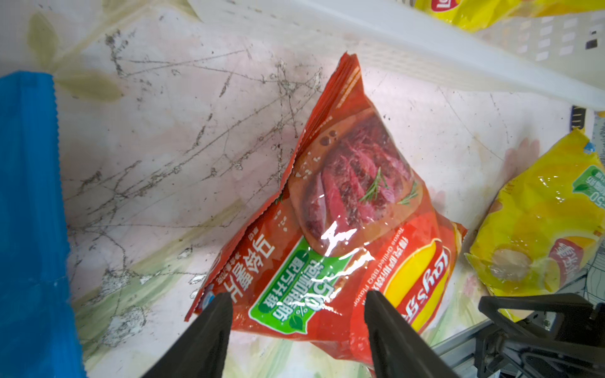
Q: Which of the red bag at (x=344, y=213) and the spot at (x=411, y=329) is the camera farther from?
A: the red bag at (x=344, y=213)
Q: Camera-to-spot at (x=460, y=159) range (m)?
A: 0.262 m
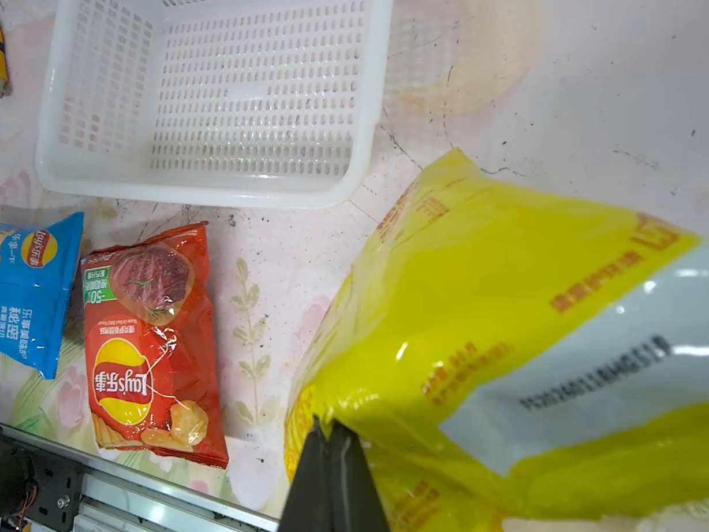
Q: Which of the spot at (x=320, y=527) and the spot at (x=220, y=161) is the camera farther from?
A: the spot at (x=220, y=161)
Q: Camera-to-spot at (x=36, y=326) range (m)?
A: 0.411 m
